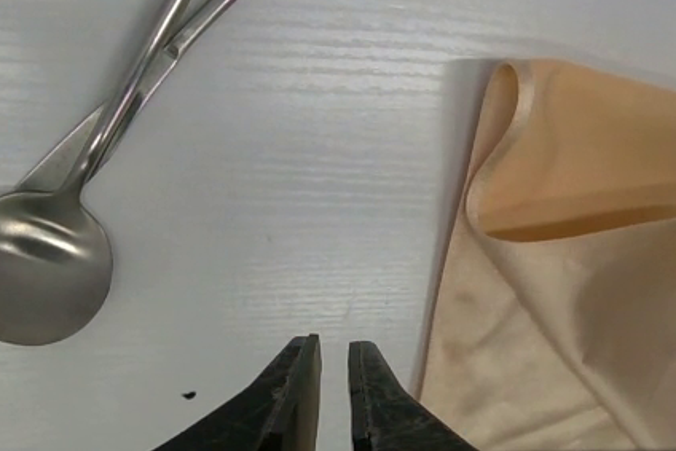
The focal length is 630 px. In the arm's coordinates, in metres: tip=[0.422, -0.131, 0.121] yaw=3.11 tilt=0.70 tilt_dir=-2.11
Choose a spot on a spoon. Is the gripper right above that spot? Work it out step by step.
Spoon: pixel (31, 255)
Going straight down, the gripper lands at: (236, 249)
Error right in the picture ≈ -0.071 m
Error up in the picture ≈ 0.009 m
Picture right, in the arm's axes = (cos(yaw), sin(yaw)) = (cos(3.11), sin(3.11)) = (-1.000, 0.032)
Picture up, in the arm's axes = (-sin(yaw), cos(yaw)) = (-0.032, -1.000)
Move = error right · picture right + error up · picture up = -0.071 · (-1.000, 0.032) + 0.009 · (-0.032, -1.000) = (0.071, -0.011) m
Target = tip + move = (0.422, -0.131) + (0.071, -0.011) = (0.493, -0.142) m
Length of the move = √(0.071² + (-0.011)²) = 0.072 m
Lined up (within 0.02 m)? 0.072 ≥ 0.02, so no
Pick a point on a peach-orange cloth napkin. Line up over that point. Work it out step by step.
Peach-orange cloth napkin: pixel (595, 329)
Going straight down, the gripper lands at: (236, 249)
Error right in the picture ≈ 0.178 m
Error up in the picture ≈ -0.056 m
Picture right, in the arm's axes = (cos(yaw), sin(yaw)) = (cos(3.11), sin(3.11)) = (-1.000, 0.032)
Picture up, in the arm's axes = (-sin(yaw), cos(yaw)) = (-0.032, -1.000)
Move = error right · picture right + error up · picture up = 0.178 · (-1.000, 0.032) + (-0.056) · (-0.032, -1.000) = (-0.176, 0.062) m
Target = tip + move = (0.422, -0.131) + (-0.176, 0.062) = (0.246, -0.069) m
Length of the move = √((-0.176)² + 0.062²) = 0.187 m
Lined up before the move (within 0.02 m)? 0.187 ≥ 0.02, so no
